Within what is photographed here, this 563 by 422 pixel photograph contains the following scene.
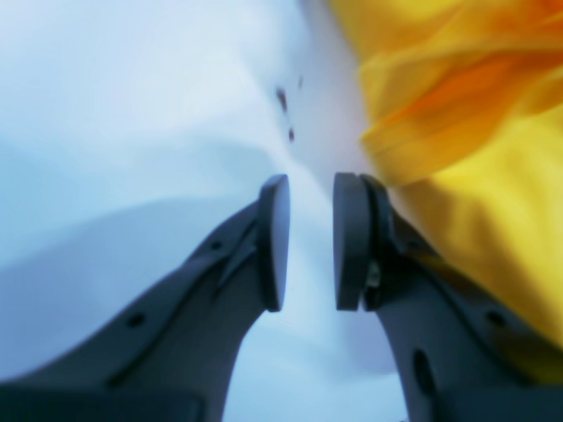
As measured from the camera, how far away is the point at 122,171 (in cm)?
15.1

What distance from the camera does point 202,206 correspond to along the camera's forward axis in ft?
0.503

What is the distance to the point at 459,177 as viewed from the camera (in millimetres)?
140

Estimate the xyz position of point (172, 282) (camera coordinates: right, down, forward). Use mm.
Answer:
(-24, 16, 74)

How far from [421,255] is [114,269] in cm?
14.0

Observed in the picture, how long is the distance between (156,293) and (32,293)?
127 millimetres

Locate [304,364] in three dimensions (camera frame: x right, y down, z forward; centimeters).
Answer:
(1.3, 8.4, 17.4)

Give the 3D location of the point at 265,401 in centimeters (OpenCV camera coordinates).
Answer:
(-0.9, 10.6, 17.7)

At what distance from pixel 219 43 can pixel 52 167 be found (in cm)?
9.1

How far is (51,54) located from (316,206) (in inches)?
5.06

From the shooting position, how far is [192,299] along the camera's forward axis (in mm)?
69

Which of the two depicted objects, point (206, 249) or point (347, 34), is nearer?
point (206, 249)

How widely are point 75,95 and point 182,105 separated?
44mm

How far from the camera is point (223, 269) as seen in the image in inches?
3.18

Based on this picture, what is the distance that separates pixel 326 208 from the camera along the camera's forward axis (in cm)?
15.4

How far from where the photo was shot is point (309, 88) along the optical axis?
14.5cm

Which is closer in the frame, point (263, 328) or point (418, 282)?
point (418, 282)

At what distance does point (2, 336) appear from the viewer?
0.165 m

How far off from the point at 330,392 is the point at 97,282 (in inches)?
5.33

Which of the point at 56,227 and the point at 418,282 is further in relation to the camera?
the point at 56,227

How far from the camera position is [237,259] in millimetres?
84
